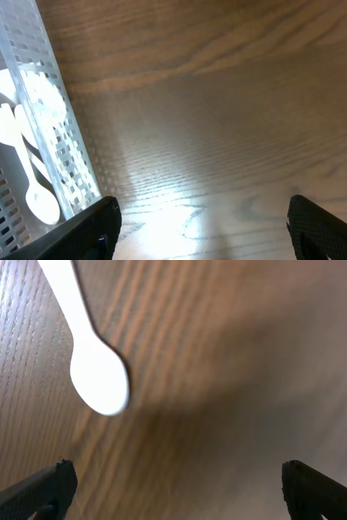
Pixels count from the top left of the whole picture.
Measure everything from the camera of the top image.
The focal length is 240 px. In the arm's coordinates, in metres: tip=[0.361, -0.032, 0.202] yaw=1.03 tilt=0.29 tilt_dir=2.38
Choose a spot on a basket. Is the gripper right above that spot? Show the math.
Basket: pixel (39, 93)
Where the gripper would land: (189, 131)
Offset right in the image: about -0.150 m
Offset up in the image: about 0.049 m
Image right, in the arm's axes = (cos(yaw), sin(yaw)) = (cos(1.03), sin(1.03)) = (0.515, 0.857)
Image up, in the arm's axes = (-sin(yaw), cos(yaw)) = (-0.857, 0.515)
Move = offset right * image right + offset up * image up = -0.150 * (0.515, 0.857) + 0.049 * (-0.857, 0.515) = (-0.119, -0.103) m
Target = tip + move = (0.361, -0.032) + (-0.119, -0.103) = (0.242, -0.135) m
Length of the move = sqrt((-0.119)^2 + (-0.103)^2) = 0.157 m
Lined up (within 0.02 m)? 0.157 >= 0.02, so no
